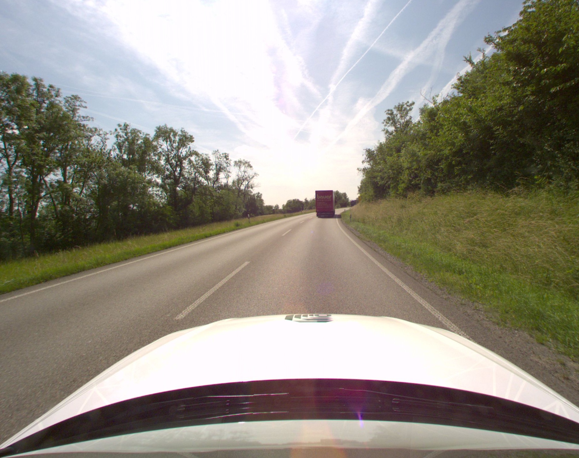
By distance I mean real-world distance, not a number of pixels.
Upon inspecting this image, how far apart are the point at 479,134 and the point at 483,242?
19.5 ft

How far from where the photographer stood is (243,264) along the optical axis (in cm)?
793

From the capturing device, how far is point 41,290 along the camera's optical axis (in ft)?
20.3

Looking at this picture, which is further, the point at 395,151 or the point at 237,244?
the point at 395,151

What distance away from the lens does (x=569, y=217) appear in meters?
5.99

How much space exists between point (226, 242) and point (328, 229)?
841 centimetres

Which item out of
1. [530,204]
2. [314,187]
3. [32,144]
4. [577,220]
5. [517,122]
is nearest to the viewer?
[577,220]

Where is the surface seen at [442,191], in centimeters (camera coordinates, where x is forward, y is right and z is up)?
(1535, 858, 206)

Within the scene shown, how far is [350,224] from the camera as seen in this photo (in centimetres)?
2385

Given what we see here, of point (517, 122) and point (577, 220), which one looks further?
point (517, 122)

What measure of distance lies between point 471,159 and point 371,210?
18851mm

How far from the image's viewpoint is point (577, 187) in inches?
274

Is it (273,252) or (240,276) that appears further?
(273,252)

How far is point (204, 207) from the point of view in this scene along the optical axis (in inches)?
2653

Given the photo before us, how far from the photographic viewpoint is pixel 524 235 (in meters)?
6.42

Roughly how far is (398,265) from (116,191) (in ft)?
115

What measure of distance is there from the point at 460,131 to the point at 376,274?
9.20 meters

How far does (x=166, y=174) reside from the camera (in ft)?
190

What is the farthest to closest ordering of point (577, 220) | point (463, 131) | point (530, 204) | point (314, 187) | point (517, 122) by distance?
point (314, 187), point (463, 131), point (517, 122), point (530, 204), point (577, 220)

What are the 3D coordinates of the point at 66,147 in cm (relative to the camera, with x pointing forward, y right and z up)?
(3155, -2415, 883)

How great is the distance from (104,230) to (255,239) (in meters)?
30.1

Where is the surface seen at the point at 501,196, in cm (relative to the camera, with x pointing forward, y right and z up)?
(846, 662, 98)

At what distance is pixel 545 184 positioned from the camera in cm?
800
